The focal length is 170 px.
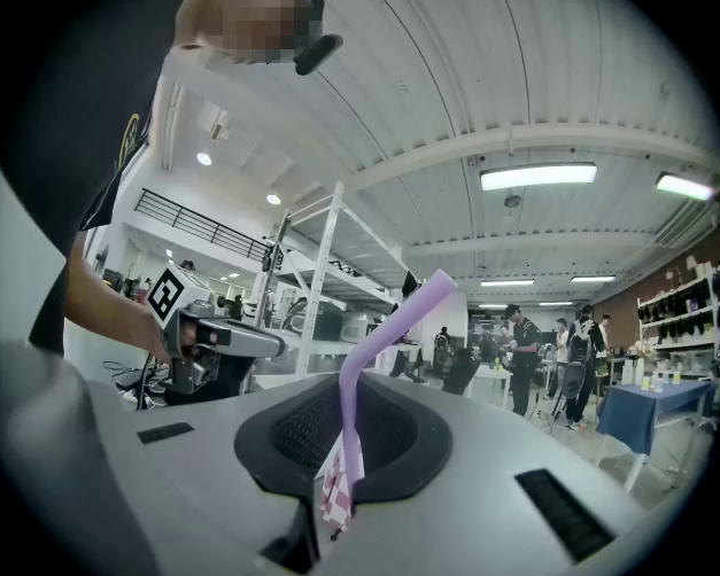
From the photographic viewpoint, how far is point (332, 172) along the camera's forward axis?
187.1 cm

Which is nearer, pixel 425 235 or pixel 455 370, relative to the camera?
pixel 455 370

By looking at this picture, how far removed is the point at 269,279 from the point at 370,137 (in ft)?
5.43

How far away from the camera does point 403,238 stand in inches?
123.51

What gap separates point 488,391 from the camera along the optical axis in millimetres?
3039

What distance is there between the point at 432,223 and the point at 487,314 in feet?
15.45

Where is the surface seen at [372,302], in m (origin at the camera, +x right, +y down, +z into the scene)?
(0.128, 0.146, 1.755)

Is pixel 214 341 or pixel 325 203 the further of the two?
pixel 325 203

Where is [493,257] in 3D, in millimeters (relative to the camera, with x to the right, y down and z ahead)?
(2768, -621, 3096)

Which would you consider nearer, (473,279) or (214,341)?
(214,341)

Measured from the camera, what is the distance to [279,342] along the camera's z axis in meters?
0.21

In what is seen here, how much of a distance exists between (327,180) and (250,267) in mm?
5303

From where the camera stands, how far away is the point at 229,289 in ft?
21.33

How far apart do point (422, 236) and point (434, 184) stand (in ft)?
4.00

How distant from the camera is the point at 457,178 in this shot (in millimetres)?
1667

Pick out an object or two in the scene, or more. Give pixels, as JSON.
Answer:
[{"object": "straw", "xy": [385, 331]}]

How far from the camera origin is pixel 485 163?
136.8cm

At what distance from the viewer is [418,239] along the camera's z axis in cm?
309.5
